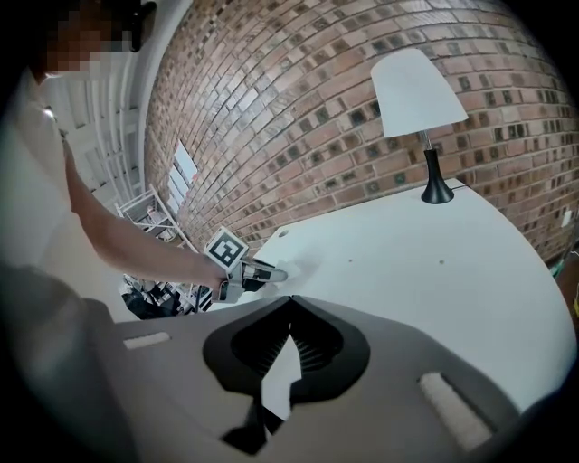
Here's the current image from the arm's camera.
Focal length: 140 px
What's the camera's distance to pixel 179,165 (metres)? -> 0.897 m.
How distant is pixel 309,193 from pixel 189,153 (metres)? -> 0.911 m.
distance camera pixel 379,137
Answer in metres. -> 0.340 m.
Depth estimate for pixel 189,153, please. Answer in metres. -> 0.759 m.
